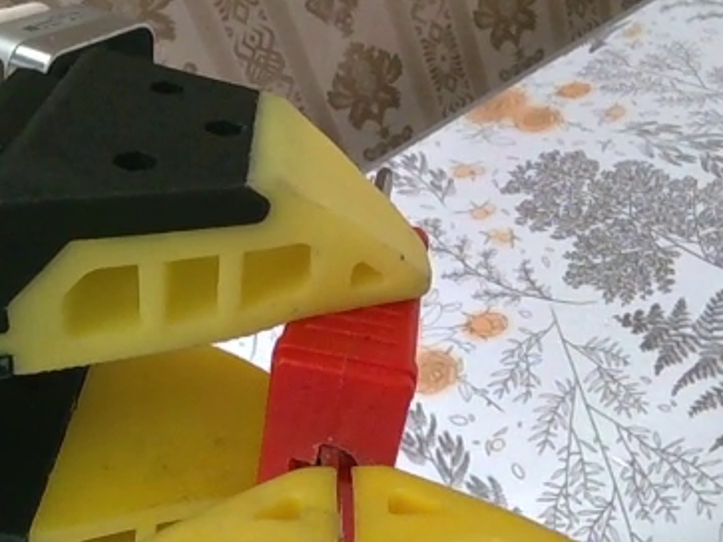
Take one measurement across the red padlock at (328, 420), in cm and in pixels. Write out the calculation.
Real span: about 2.0 cm
Opposite edges: (265, 414), (404, 429)
Apparent span = sqrt((404 - 265)^2 + (429 - 414)^2) = 140 px
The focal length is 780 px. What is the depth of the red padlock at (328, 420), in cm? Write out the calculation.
Depth = focal length * real span / apparent span = 780 * 2.0 / 140 = 11.1 cm
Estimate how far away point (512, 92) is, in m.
0.573
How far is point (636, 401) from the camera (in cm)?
33.9
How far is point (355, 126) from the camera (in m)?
0.634
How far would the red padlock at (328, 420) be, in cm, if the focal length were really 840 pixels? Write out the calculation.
Depth = focal length * real span / apparent span = 840 * 2.0 / 140 = 12.0 cm
